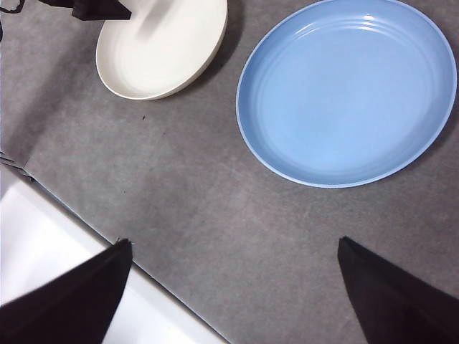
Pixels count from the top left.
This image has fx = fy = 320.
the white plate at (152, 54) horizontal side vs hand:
left
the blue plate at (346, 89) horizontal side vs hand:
right
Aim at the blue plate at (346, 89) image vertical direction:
up
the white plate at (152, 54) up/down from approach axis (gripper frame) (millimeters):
61 up
